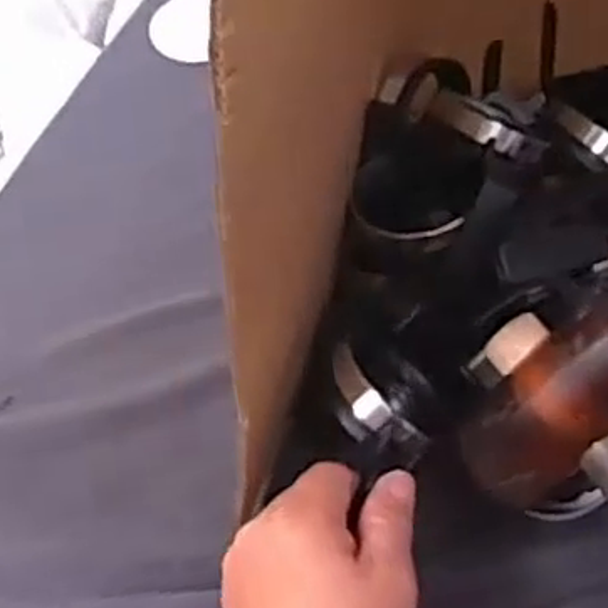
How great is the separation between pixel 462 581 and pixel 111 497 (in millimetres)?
170

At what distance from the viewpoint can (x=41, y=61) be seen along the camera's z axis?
3.499ft

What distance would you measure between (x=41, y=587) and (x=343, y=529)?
163 mm

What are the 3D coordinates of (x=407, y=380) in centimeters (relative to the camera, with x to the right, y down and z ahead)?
(5.1, 3.8, 52.6)

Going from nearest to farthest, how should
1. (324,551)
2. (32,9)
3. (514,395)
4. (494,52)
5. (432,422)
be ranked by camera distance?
(324,551) → (514,395) → (432,422) → (494,52) → (32,9)

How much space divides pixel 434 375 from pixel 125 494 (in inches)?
6.33

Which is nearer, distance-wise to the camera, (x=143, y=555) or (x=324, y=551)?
(x=324, y=551)

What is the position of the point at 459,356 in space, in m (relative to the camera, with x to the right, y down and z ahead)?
(0.079, 0.027, 0.535)

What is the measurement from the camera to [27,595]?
49.6 cm

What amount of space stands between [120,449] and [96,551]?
50 millimetres

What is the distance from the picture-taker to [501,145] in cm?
56.3

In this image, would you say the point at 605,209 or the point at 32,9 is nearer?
the point at 605,209

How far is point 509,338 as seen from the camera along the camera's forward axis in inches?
19.03

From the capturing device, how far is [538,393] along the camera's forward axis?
464mm

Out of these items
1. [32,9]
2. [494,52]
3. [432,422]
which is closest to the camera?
[432,422]

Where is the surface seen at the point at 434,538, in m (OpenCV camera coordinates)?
(0.062, 0.111, 0.499)

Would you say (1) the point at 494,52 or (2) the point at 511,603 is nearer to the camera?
(2) the point at 511,603

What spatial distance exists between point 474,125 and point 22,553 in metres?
0.313

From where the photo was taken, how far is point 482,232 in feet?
1.790

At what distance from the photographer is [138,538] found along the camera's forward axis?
502mm

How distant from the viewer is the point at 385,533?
421 millimetres

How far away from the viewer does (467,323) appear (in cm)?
54.2

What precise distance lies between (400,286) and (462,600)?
16.3cm
